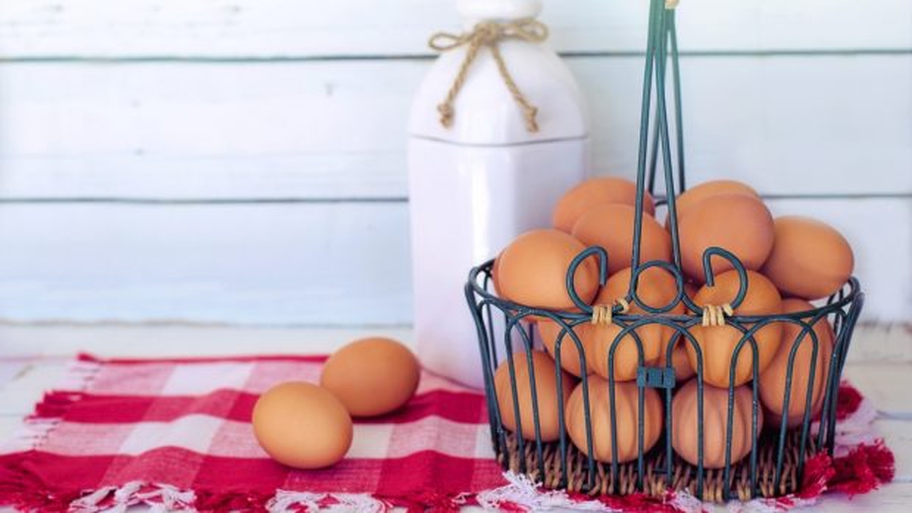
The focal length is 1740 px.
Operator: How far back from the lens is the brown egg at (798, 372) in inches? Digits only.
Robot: 32.0
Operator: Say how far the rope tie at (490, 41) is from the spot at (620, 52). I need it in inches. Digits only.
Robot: 5.9
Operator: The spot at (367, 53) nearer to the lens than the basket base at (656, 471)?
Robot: no
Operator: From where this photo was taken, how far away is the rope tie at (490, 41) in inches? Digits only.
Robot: 37.1
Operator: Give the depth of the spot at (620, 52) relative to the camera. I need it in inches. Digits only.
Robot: 42.1
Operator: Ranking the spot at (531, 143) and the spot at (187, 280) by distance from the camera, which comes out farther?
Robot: spot at (187, 280)
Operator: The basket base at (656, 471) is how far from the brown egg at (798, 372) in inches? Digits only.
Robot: 3.2
